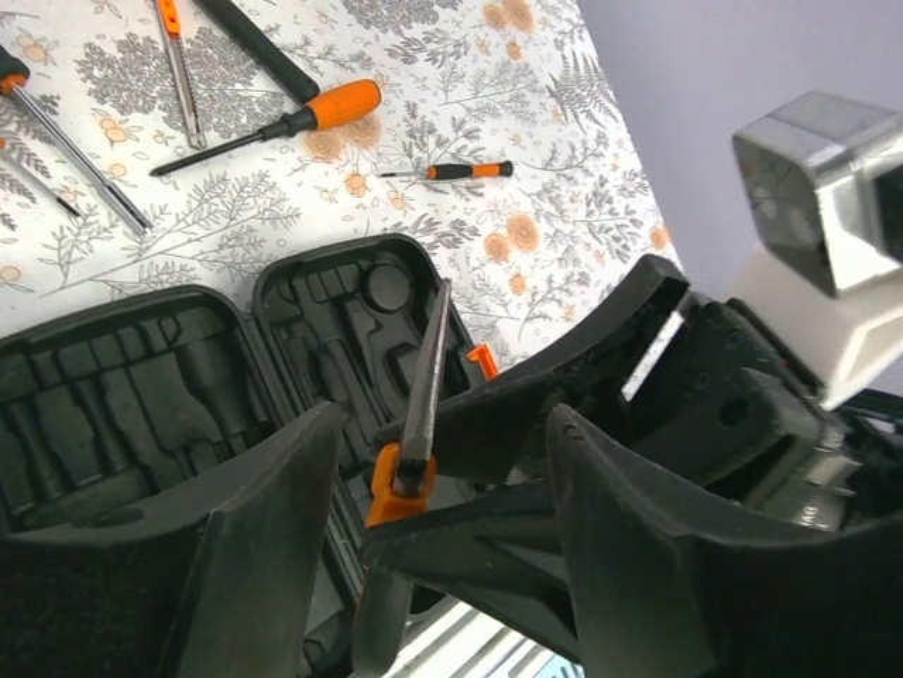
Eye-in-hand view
### Suppose someone pokes the tool case @ (133, 394) so it slides right in the picture; does it go away from the centre or toward the centre of the frame?
Toward the centre

### If a depth map placed the pliers @ (402, 483) at the distance where the orange-handled screwdriver @ (438, 173) really is, would the mapped distance for the pliers @ (402, 483) be too high or too low?
Too high

### From the camera's view, which side of the gripper is the thick orange screwdriver @ (349, 102) on, left or right?
Left

### If this were one lens of a stereo pair, which would show the smaller disparity between left and right images: the thick orange screwdriver @ (349, 102) or the pliers @ (402, 483)?
The thick orange screwdriver

